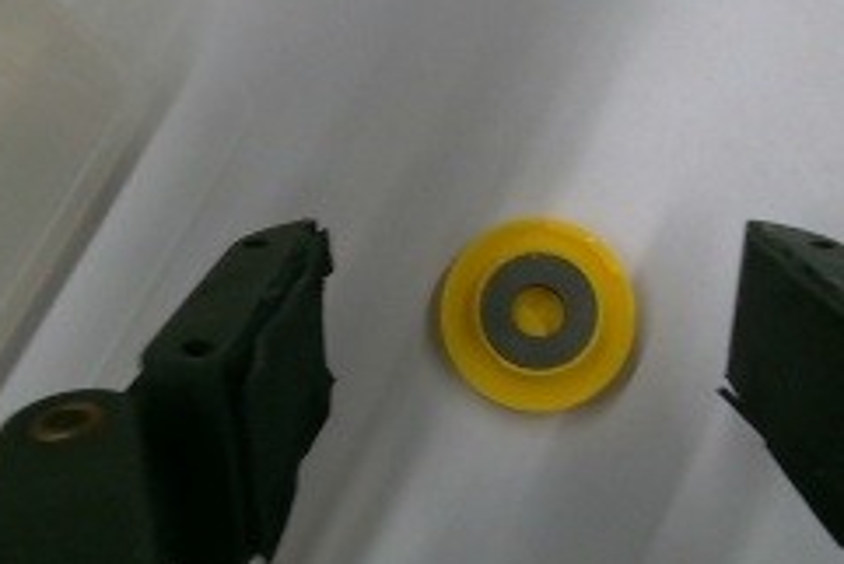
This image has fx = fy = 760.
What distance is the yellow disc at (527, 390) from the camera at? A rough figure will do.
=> 12 centimetres
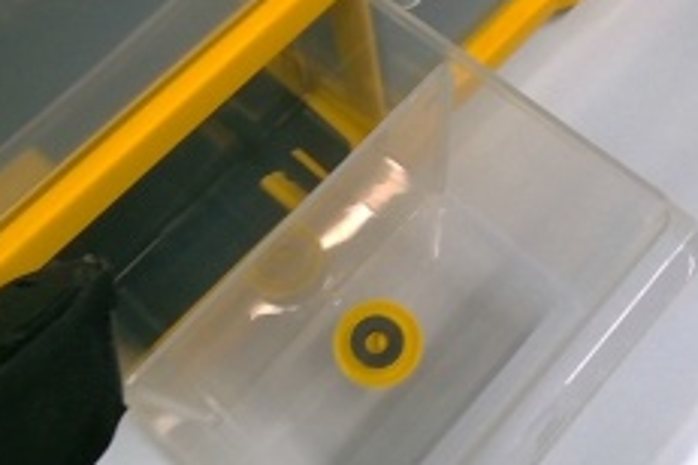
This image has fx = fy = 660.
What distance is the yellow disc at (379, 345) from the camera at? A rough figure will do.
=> 22 centimetres
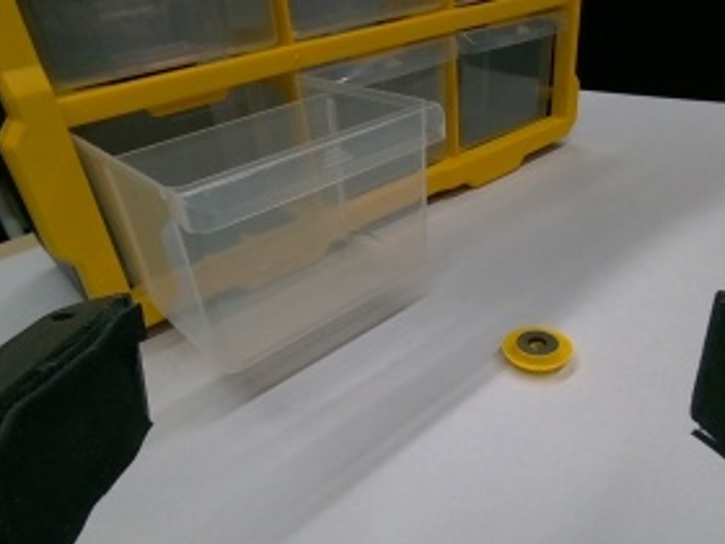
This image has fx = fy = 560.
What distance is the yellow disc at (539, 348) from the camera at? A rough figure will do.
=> 25 centimetres
